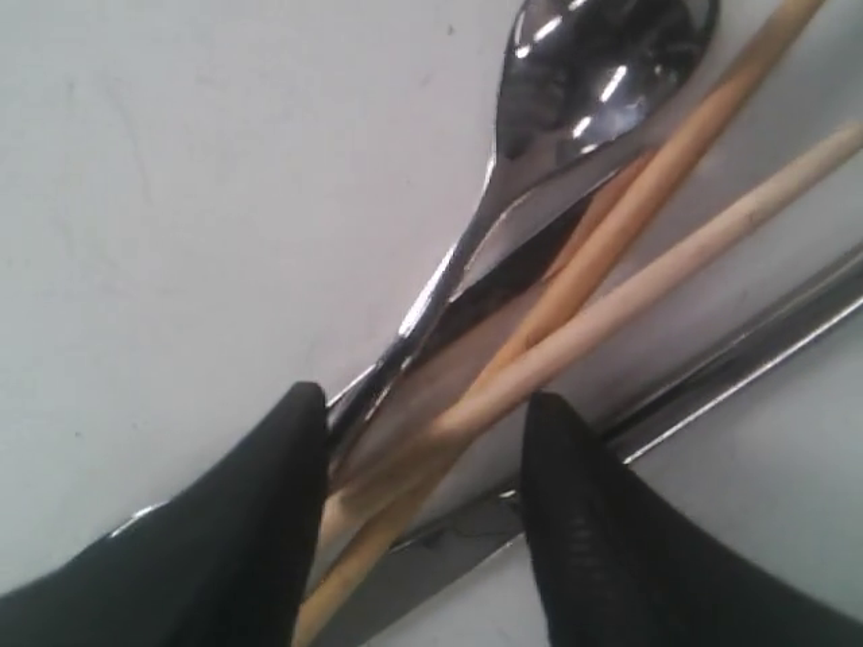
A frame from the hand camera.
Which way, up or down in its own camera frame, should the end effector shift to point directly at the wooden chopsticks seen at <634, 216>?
Up
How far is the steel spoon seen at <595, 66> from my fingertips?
About 7.6 centimetres
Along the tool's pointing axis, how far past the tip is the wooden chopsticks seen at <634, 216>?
About 1.0 centimetres
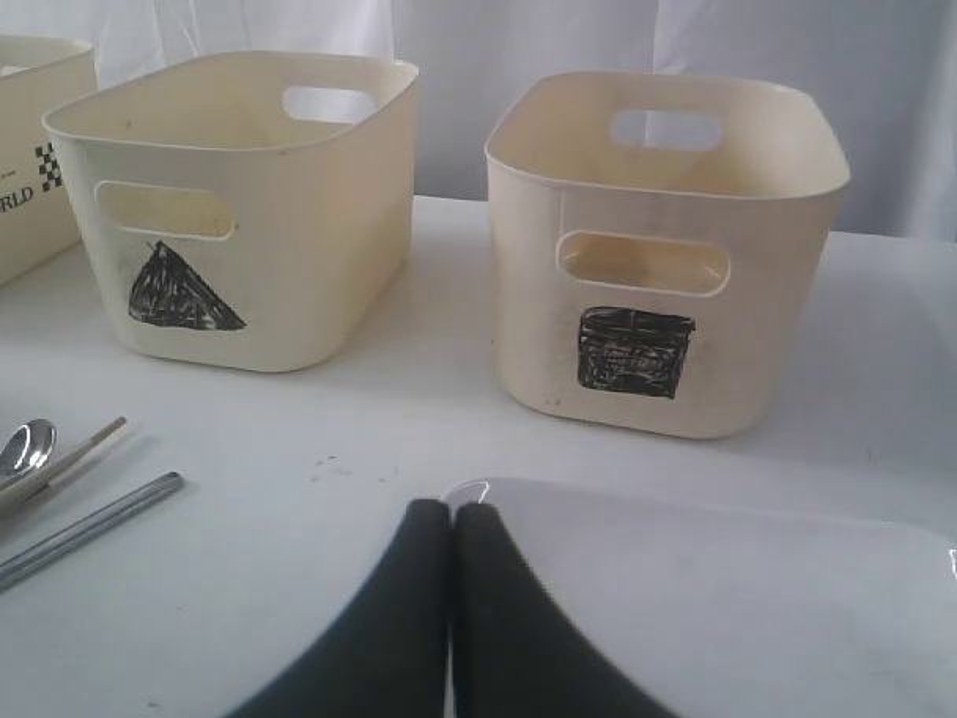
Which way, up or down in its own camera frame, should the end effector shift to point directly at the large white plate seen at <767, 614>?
Down
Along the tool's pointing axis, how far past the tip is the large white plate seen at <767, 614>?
About 16.9 centimetres
